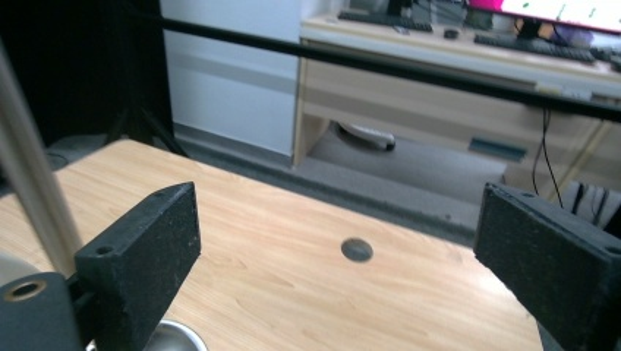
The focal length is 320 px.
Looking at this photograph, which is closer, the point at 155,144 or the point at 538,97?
the point at 538,97

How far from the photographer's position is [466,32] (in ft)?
4.962

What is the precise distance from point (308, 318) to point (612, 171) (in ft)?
4.692

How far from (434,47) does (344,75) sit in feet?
1.275

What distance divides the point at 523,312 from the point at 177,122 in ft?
6.020

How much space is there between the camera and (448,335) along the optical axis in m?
0.385

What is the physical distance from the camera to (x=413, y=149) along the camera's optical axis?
2073 mm

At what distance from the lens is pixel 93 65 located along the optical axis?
1559 mm

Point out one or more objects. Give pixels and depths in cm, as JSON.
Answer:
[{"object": "pole", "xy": [28, 182], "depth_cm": 15.7}]

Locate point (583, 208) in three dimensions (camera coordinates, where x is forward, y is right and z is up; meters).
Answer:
(1.590, 1.385, -0.163)

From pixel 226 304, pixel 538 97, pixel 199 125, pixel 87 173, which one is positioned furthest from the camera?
pixel 199 125

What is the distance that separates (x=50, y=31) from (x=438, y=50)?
1.601 metres

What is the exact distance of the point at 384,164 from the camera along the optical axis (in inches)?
74.39

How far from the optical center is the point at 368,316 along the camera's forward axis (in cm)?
39.6

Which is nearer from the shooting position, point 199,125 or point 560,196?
point 560,196

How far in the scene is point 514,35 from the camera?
4.710 ft

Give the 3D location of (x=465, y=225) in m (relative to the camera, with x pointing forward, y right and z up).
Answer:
(1.507, 0.742, -0.237)

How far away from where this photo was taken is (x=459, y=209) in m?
1.598
